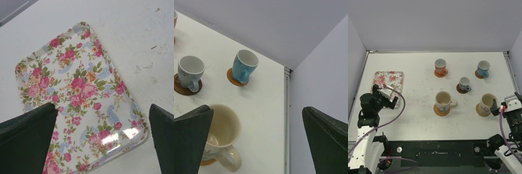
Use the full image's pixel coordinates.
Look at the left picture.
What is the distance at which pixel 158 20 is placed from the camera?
30.7 cm

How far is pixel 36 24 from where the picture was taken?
0.459 m

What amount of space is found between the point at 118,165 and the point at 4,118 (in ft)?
0.942

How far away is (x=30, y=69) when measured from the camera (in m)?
0.407

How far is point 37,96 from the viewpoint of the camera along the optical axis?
1.207 feet

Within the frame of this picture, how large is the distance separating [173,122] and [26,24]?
49.4 cm

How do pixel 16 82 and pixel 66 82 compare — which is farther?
pixel 16 82

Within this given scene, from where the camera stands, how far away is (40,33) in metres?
0.440

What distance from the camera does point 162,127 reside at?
105mm

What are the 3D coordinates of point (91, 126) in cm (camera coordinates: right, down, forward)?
(0.8, 7.3, 29.1)

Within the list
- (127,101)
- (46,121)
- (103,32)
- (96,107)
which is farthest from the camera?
(103,32)

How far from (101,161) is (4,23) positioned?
1.739 feet

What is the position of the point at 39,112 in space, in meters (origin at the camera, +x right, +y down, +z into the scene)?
(-0.034, 0.019, 0.120)

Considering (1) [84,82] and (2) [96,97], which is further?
(1) [84,82]

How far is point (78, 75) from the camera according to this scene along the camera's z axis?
34.1 cm

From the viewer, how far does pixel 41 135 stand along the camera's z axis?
0.122 metres

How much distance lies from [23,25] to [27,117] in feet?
1.473
